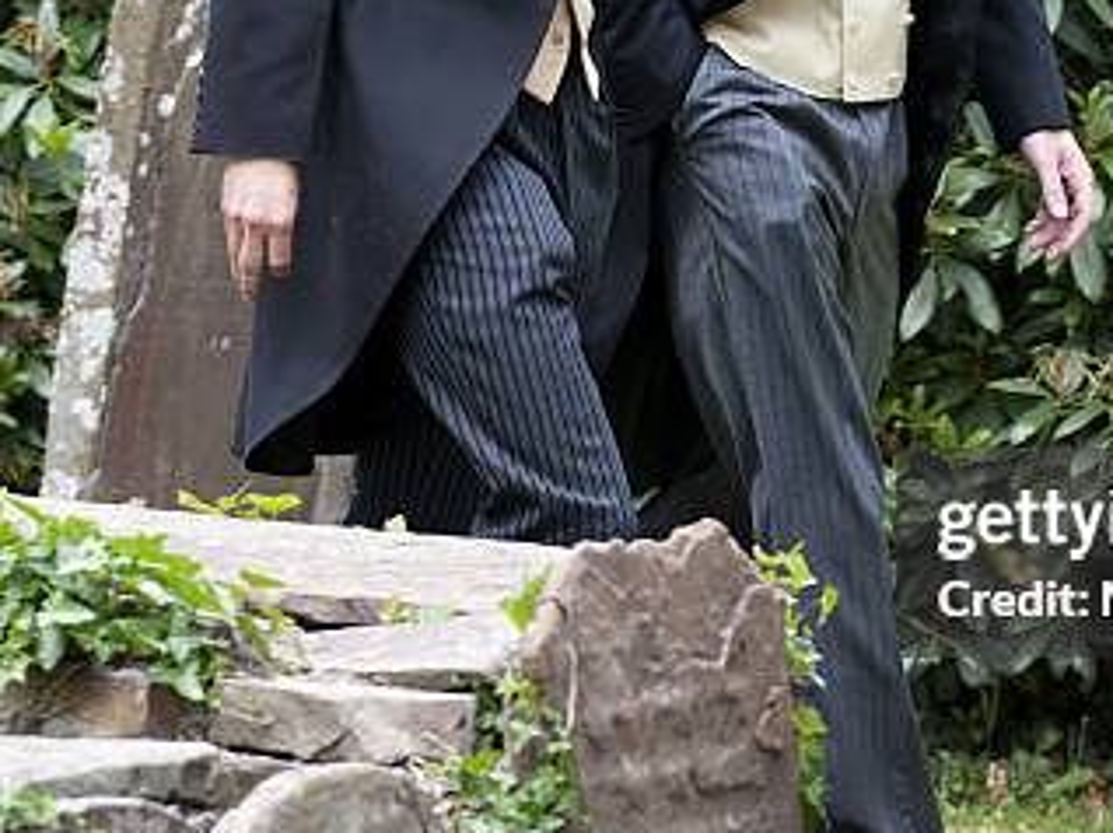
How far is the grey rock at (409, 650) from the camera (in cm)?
941.4
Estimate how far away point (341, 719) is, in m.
9.187
